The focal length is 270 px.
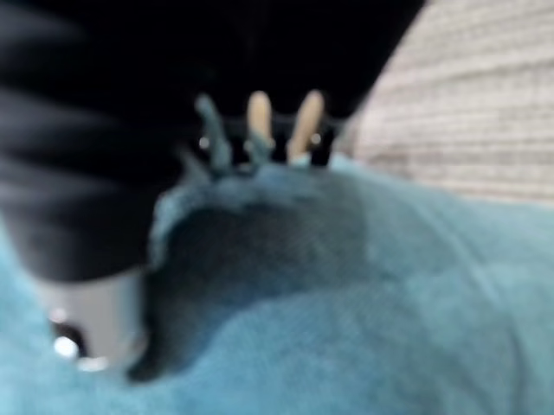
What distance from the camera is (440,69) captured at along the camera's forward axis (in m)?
0.359

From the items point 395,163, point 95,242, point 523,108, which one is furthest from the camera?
point 395,163

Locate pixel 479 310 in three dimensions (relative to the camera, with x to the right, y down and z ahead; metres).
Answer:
(0.068, 0.028, 0.086)

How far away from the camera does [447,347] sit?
0.260ft

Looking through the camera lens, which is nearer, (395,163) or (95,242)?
(95,242)

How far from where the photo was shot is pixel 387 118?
0.400 metres

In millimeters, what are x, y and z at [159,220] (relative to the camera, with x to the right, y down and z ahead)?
(-35, 0, 93)

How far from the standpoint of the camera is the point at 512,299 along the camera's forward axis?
91mm

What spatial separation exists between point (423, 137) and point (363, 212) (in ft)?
1.058

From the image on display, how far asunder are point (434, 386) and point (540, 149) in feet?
1.029

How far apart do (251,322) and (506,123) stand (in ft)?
1.190

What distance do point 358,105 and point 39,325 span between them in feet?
0.433

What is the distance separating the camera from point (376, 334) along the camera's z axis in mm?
77

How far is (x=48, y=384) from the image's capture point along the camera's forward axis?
7.0cm

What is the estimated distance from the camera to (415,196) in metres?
0.114

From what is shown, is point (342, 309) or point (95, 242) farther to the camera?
point (342, 309)

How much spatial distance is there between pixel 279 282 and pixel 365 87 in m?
0.080

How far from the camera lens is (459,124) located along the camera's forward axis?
326 millimetres

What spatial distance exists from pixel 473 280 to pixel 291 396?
72 millimetres

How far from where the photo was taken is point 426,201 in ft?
0.369

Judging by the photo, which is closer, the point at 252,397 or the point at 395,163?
the point at 252,397

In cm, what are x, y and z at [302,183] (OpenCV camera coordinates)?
(1.5, -1.4, 10.6)

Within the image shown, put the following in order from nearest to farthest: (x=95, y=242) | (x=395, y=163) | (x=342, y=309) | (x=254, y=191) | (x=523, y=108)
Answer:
(x=95, y=242) < (x=342, y=309) < (x=254, y=191) < (x=523, y=108) < (x=395, y=163)
